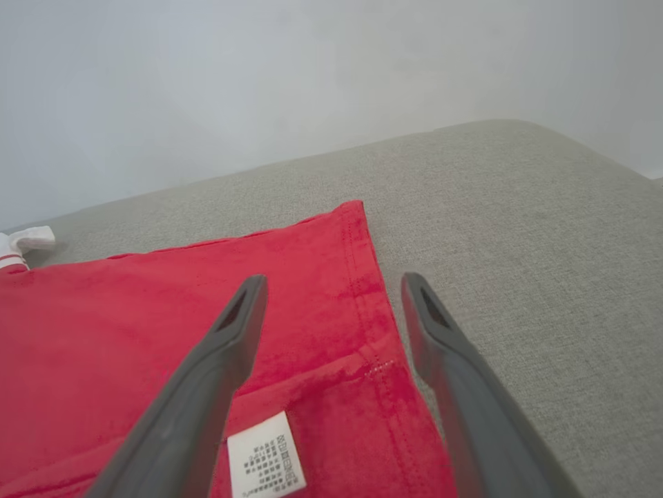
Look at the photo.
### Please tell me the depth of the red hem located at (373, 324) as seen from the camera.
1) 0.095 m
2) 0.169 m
2

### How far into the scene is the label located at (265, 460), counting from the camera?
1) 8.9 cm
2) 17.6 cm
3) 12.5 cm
3

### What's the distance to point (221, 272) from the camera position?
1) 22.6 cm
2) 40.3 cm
1

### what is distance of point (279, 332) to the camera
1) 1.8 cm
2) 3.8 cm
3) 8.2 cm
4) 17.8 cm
4

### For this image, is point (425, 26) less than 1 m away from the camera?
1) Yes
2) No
1

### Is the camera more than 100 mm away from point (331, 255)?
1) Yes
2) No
1

